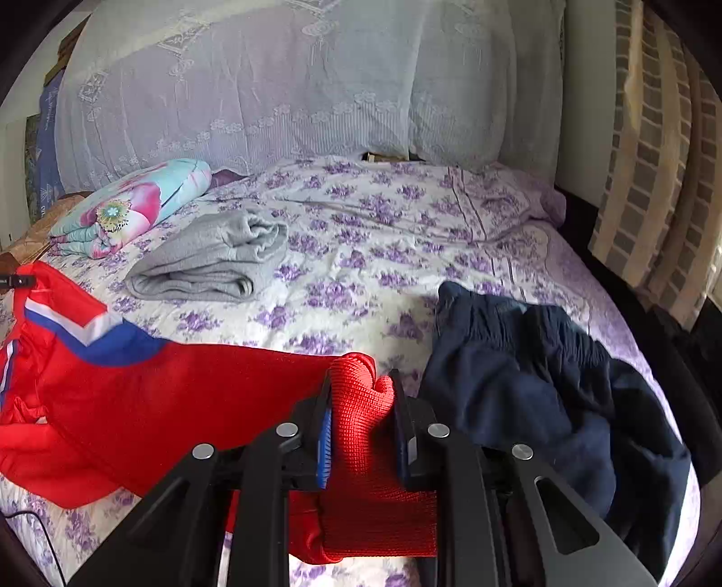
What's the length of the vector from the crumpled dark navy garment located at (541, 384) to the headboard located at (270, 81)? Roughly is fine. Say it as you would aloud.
Eighty-six centimetres.
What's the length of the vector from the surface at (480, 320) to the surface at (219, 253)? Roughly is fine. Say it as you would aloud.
Thirty-two centimetres.
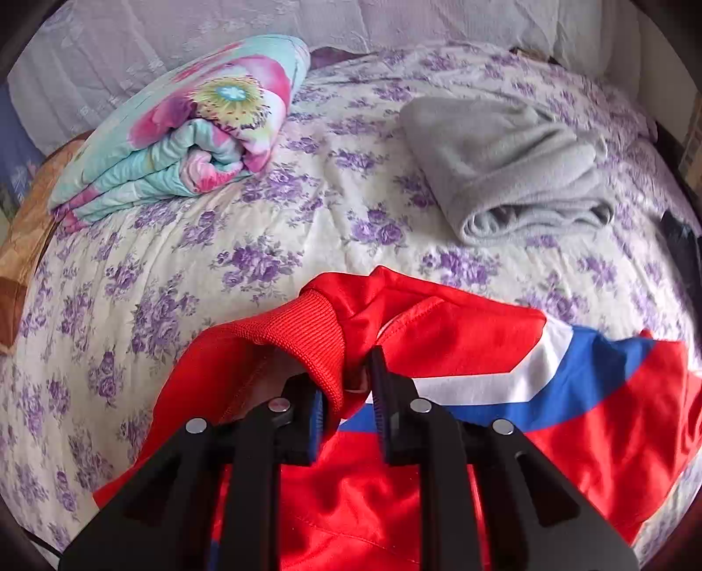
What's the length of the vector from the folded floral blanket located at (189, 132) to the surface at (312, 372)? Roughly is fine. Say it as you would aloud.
Twenty-six centimetres.
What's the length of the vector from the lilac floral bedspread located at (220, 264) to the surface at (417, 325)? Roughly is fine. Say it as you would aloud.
Fifteen centimetres.
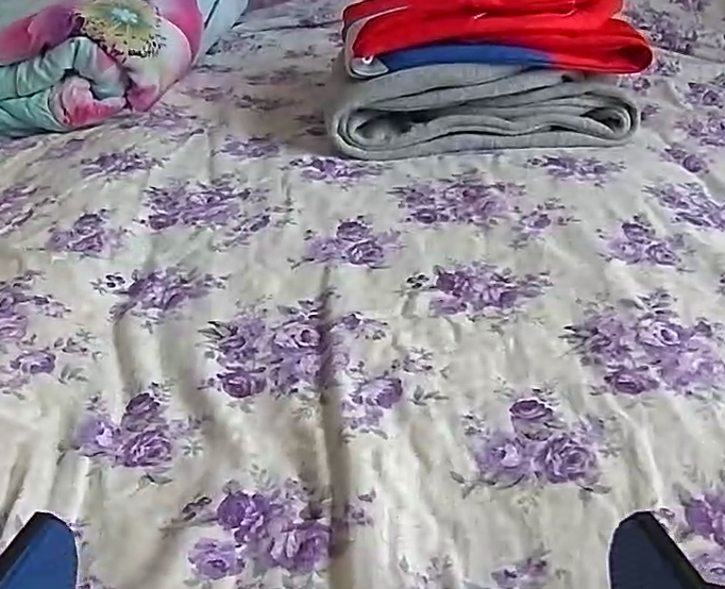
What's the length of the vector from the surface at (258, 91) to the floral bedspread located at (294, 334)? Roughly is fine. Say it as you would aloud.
Thirty-eight centimetres.
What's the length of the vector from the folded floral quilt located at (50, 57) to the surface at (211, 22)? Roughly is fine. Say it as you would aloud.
Twenty-two centimetres.
